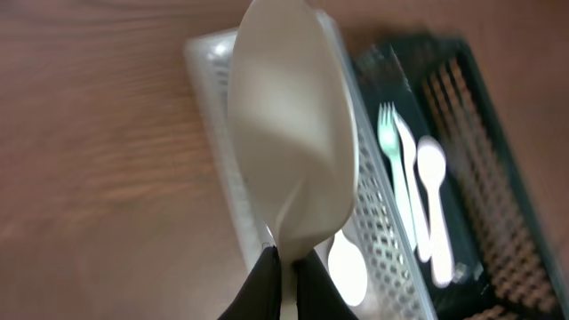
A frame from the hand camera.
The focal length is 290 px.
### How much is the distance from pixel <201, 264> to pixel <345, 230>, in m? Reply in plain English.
The distance is about 0.156 metres.

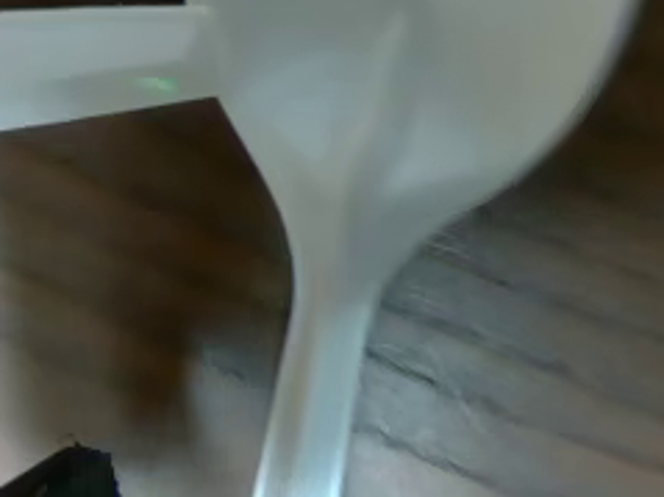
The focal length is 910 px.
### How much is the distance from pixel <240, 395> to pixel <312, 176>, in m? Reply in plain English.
The distance is about 0.031 metres.

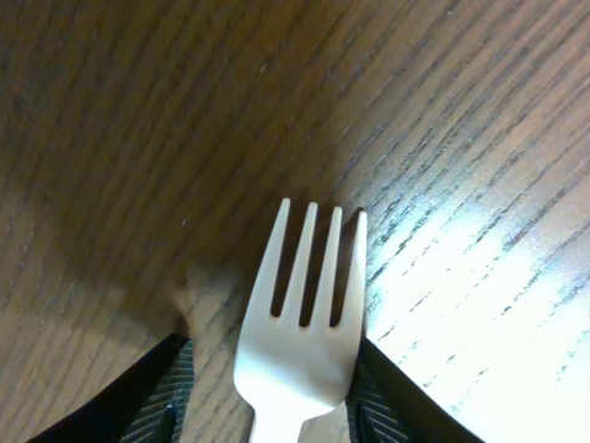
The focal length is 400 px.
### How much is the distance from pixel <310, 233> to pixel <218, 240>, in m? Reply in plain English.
The distance is about 0.019 metres.

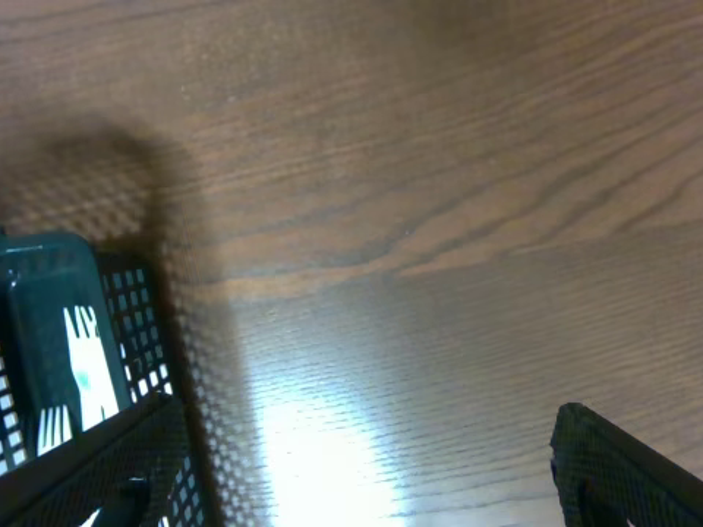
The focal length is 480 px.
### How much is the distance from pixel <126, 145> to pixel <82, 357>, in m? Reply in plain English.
The distance is about 0.143 metres.

